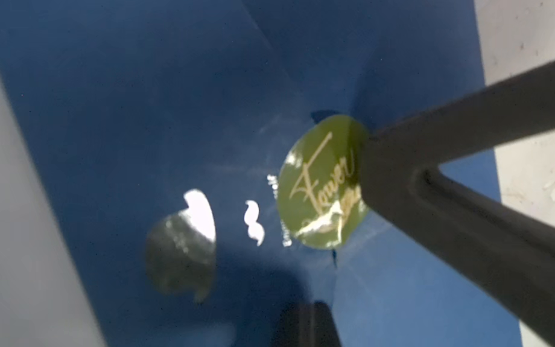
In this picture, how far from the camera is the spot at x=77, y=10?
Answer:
70 millimeters
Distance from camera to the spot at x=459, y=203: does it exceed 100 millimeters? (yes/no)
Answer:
no
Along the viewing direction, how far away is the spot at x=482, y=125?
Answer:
71 millimeters
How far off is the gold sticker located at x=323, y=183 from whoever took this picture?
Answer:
98 millimeters
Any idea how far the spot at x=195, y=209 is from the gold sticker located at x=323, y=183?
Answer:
30 millimeters
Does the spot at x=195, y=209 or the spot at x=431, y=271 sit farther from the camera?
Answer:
the spot at x=431, y=271
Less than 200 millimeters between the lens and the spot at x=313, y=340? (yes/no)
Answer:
yes
